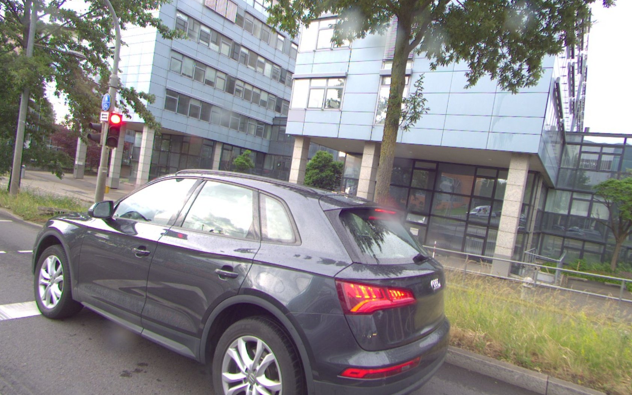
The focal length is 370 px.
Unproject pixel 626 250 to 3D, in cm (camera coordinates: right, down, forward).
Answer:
(2142, 354, 2462)

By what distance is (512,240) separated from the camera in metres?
15.8

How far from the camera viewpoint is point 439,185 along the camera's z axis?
23.7 m

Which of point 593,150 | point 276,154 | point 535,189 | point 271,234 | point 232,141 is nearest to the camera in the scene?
point 271,234

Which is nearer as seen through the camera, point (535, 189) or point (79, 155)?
point (535, 189)

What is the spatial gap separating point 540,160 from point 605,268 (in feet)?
33.0

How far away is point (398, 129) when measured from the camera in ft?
20.6

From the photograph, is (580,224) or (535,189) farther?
(580,224)

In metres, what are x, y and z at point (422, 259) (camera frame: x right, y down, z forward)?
(0.79, 0.44, 2.72)

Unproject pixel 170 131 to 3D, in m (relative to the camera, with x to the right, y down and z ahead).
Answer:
(-14.09, -6.13, 36.81)

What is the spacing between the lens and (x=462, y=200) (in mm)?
22682

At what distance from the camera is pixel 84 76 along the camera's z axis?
52.1ft

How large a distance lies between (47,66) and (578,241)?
1254 inches

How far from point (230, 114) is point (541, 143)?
31.4 metres

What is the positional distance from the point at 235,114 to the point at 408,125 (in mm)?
37959

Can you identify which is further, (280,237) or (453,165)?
(453,165)

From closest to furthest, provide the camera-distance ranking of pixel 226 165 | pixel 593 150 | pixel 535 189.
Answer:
pixel 535 189
pixel 593 150
pixel 226 165

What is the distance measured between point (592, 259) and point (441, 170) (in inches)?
532

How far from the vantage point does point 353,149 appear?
2554 centimetres

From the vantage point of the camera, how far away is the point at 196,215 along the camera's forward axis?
3115 millimetres

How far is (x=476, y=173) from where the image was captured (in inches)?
881

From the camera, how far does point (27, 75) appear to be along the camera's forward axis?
11.5 meters

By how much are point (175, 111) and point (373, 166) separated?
2241 cm
